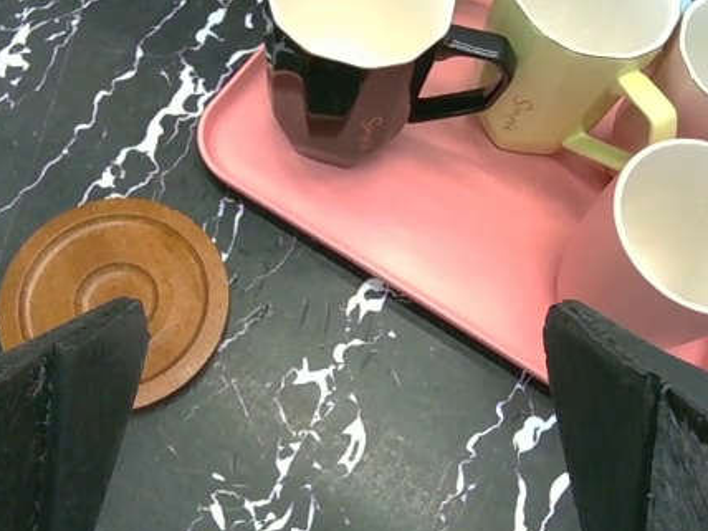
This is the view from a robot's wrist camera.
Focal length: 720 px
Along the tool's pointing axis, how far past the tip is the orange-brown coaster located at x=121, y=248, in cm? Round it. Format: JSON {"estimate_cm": 14}
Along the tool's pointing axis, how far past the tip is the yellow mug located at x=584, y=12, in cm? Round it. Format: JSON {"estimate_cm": 23}
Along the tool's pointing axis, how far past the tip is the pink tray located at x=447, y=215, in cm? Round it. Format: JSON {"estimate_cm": 18}
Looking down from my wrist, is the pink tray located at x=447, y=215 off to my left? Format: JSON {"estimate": false}
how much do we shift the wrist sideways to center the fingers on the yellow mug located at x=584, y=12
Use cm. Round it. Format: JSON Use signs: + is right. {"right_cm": 11}
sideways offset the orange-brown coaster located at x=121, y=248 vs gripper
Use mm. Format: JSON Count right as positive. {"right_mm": -120}
